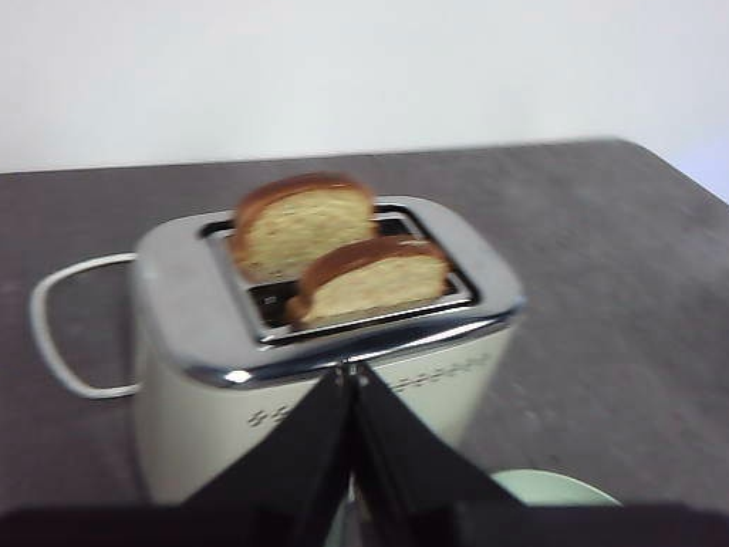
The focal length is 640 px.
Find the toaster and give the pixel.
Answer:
[327,364]

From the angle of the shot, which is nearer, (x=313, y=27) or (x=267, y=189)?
(x=267, y=189)

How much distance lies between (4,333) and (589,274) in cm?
64.2

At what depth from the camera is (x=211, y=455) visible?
0.38 metres

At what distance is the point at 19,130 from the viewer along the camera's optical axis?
697 mm

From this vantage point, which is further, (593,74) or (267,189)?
(593,74)

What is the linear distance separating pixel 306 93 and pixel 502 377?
44.2cm

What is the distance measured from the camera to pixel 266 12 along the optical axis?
735 mm

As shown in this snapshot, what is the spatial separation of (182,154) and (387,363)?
1.740 ft

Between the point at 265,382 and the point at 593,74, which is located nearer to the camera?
the point at 265,382

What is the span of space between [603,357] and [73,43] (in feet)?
2.12

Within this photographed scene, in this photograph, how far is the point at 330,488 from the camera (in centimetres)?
9.8

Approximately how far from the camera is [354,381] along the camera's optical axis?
118 millimetres

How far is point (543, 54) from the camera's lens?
96.8cm

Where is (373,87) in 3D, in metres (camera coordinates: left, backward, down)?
(-0.012, -0.872, -0.254)

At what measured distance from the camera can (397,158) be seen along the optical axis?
3.109 feet

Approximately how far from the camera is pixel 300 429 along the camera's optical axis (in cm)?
9.9

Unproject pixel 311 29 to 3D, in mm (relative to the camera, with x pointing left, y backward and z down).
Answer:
(64, -774, -297)
